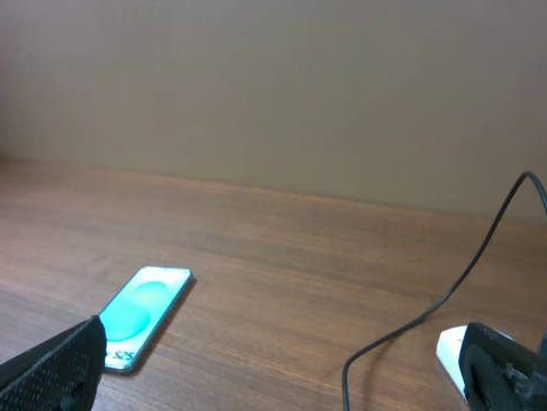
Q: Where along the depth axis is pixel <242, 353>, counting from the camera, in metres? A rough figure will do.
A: 0.34 metres.
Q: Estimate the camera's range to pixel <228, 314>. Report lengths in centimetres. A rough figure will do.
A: 38 centimetres.
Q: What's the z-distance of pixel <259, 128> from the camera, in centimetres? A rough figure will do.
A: 65 centimetres.
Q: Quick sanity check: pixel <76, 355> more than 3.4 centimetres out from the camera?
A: Yes.
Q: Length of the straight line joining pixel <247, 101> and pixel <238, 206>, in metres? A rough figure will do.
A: 0.18 metres.
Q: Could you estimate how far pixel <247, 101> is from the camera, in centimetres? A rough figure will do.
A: 63 centimetres.
